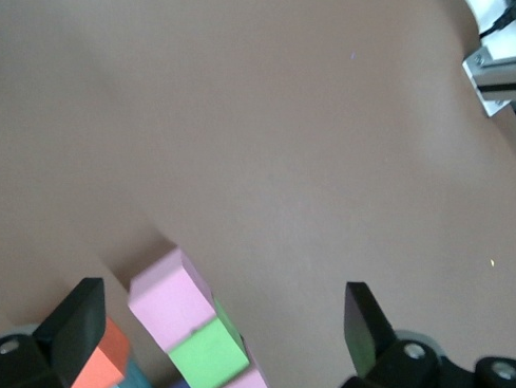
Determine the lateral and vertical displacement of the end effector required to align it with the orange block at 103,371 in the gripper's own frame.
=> Centering the claw on the orange block at 103,371 means moving it 12.7 cm to the left and 16.3 cm down.
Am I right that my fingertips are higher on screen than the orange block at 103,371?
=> Yes.
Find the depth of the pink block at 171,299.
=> The camera sees the pink block at 171,299 at a depth of 38.3 cm.
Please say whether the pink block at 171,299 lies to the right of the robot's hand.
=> No.
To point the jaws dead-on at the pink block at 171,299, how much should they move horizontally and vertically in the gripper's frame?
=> The alignment correction needed for the pink block at 171,299 in the gripper's frame is 6.5 cm to the left and 9.9 cm down.
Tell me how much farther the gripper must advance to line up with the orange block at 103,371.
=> The orange block at 103,371 lies ahead of the gripper tips, along the gripper axis, by 19.8 cm.
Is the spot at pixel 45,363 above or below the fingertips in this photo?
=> In the photo, the spot at pixel 45,363 is below the fingertips.
